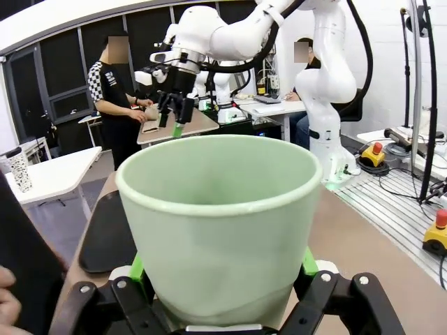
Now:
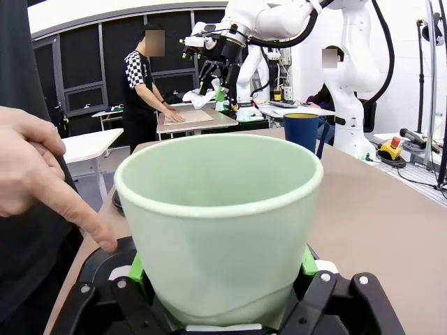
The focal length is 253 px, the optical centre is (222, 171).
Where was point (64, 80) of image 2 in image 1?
[48, 88]
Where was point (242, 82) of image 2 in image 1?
[220, 84]
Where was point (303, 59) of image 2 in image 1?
[286, 48]
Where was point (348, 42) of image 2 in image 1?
[320, 48]
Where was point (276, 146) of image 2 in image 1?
moved
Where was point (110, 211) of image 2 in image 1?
[76, 272]
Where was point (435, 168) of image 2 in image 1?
[420, 174]
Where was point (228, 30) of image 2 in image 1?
[179, 59]
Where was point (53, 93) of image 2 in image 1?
[38, 102]
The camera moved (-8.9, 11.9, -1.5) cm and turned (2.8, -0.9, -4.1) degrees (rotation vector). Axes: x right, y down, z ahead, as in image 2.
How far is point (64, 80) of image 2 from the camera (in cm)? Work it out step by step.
In image 1: (48, 88)
Lens distortion: too large to triangulate
Depth by eye ≈ 381.0 cm
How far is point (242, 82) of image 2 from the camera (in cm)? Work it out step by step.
In image 1: (220, 84)
Lens distortion: small
With the camera's turn undone = (220, 84) rotated by (-2.8, 0.9, 4.1) degrees = (230, 98)
Parallax in y = 98 - 82 = 16 px
Pixels from centre = 98 - 171 = -73 px
Depth = (focal length × move down - pixels from centre × move ahead) / parallax = (253 × 11.9 - (-73) × (-1.5)) / 16 = (3010.7 - 109.5) / 16 = 2901.2 / 16 = 181.3 cm
